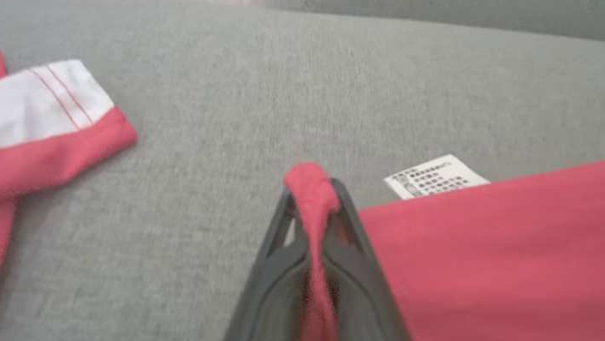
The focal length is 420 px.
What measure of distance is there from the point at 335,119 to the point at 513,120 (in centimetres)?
8.2

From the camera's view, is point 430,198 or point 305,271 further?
point 430,198

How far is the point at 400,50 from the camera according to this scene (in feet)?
0.750

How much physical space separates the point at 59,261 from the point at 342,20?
19.5 centimetres

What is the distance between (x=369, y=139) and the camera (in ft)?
0.574

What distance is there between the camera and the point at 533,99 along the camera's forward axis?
0.201 metres

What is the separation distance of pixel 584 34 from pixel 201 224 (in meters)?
0.427

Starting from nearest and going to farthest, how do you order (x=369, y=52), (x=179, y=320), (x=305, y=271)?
1. (x=305, y=271)
2. (x=179, y=320)
3. (x=369, y=52)

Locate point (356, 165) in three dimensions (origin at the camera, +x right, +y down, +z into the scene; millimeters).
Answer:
(21, -2, 165)

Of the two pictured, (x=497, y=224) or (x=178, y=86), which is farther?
(x=178, y=86)

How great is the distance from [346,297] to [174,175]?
104mm

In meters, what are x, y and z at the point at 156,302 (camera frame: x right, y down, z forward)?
(-0.044, 0.039, 0.127)

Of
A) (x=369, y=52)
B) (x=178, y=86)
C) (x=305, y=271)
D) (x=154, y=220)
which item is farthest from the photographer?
(x=369, y=52)

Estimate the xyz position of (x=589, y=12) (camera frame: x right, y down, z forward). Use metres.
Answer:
(0.278, -0.153, 0.388)

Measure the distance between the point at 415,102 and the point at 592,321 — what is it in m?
0.111

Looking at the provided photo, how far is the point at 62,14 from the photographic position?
24.5 centimetres

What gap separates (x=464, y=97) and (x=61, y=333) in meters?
0.186

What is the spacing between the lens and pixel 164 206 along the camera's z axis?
0.149m

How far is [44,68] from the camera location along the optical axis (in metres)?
0.170

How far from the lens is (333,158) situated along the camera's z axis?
16.7 cm

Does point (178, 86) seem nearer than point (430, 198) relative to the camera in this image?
No

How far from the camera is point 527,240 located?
0.457ft

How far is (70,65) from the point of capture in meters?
0.172
